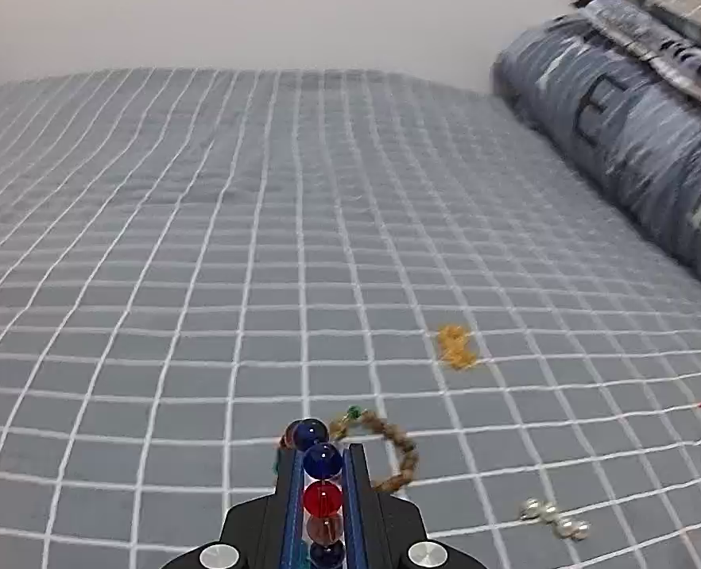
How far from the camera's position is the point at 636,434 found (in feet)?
1.067

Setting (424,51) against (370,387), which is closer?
(370,387)

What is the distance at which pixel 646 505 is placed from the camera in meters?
0.268

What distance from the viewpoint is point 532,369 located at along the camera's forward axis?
0.379 metres

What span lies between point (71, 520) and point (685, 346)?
0.570 meters

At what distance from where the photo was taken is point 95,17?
3.056 ft

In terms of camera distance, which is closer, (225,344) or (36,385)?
(36,385)

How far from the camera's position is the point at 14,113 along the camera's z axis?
0.819m

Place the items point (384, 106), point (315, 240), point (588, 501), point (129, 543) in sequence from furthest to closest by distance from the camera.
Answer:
1. point (384, 106)
2. point (315, 240)
3. point (588, 501)
4. point (129, 543)

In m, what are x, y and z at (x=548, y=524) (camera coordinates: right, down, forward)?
(0.123, 0.140, 0.253)

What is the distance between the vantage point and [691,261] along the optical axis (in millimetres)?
647

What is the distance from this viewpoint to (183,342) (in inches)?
13.92

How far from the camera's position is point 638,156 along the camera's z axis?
70.2cm

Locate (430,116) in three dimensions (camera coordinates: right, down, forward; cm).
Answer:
(16.9, -35.7, 98.2)

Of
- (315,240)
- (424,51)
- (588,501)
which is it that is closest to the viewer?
(588,501)

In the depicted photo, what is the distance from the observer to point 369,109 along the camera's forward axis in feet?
3.175

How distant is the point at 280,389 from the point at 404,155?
23.77 inches

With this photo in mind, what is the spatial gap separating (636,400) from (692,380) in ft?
0.317

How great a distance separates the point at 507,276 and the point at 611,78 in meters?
0.569

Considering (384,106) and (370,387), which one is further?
(384,106)

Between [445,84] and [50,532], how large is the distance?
4.025ft

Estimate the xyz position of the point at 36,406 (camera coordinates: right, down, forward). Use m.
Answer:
(-0.212, 0.077, 0.272)

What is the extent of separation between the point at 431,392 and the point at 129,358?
0.223 m
